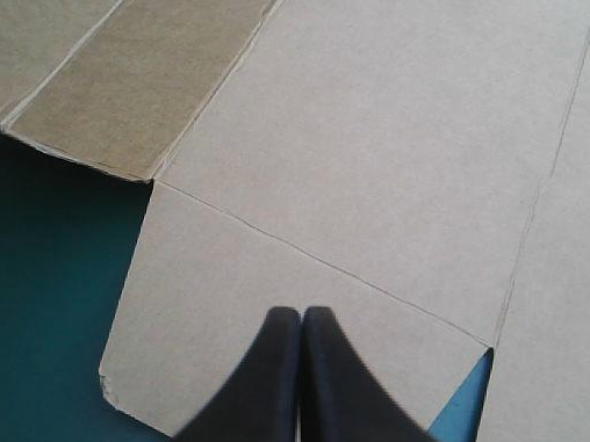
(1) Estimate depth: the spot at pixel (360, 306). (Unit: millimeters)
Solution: 276
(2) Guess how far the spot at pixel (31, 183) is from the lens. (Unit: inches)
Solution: 11.5
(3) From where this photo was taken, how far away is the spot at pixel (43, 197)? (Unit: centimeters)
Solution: 28.8
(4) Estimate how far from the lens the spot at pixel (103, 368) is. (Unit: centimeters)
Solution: 25.4
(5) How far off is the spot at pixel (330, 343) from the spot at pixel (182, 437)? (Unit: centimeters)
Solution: 3.5
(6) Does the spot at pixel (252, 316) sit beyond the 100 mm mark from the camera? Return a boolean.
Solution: True
